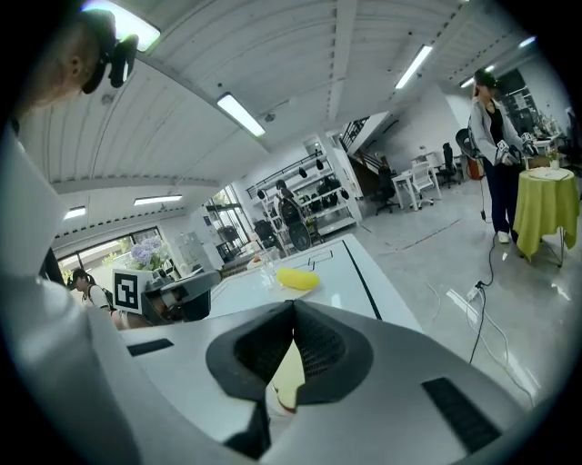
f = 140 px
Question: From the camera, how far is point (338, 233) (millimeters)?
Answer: 3427

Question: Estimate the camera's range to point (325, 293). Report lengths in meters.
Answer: 0.320

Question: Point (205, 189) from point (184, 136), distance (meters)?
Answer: 2.542

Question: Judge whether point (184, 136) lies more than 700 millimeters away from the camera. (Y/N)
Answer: Y

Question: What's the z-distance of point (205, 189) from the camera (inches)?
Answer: 155.5

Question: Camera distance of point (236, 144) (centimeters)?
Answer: 265.6

